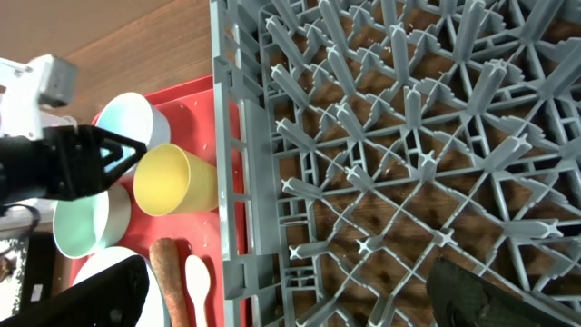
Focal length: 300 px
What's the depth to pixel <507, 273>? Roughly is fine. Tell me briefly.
Approximately 24 cm.

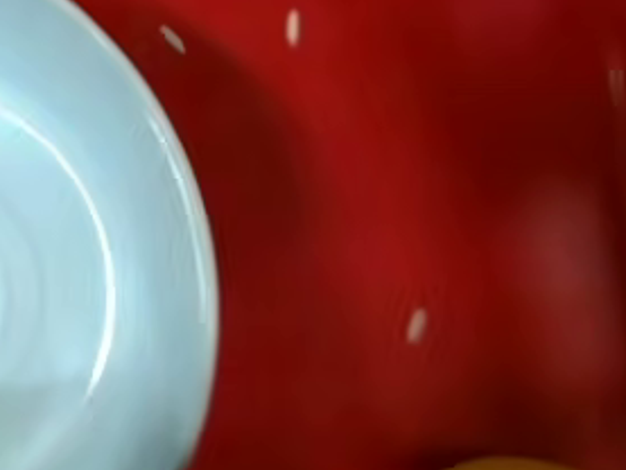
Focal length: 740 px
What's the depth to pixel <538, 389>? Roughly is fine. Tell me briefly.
Approximately 17 cm.

